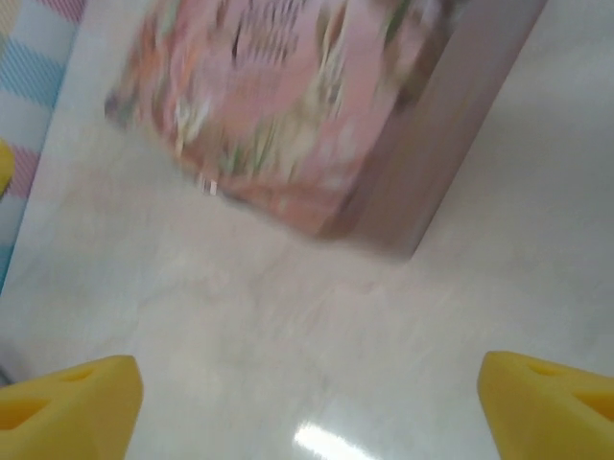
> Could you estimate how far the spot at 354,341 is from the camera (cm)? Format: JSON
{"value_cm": 21.8}
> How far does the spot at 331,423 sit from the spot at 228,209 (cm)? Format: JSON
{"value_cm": 17.7}
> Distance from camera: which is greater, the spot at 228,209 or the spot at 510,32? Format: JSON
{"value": "spot at 228,209"}
